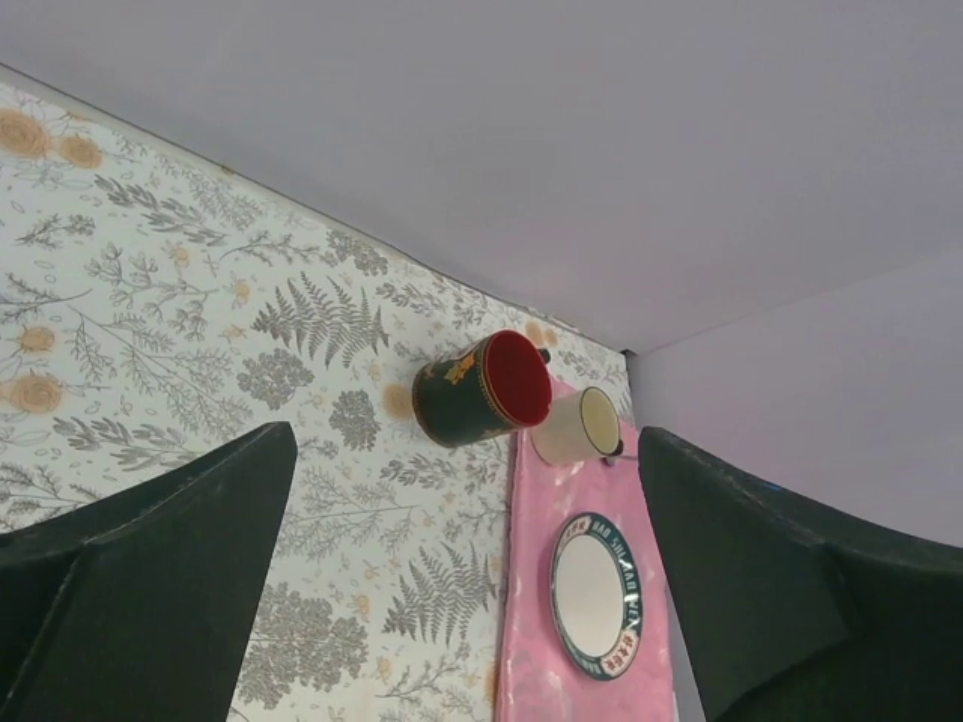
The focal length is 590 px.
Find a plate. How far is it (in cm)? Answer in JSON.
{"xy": [596, 585], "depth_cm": 76.3}
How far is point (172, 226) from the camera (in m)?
0.503
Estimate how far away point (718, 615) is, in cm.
10.2
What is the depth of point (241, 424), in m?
0.495
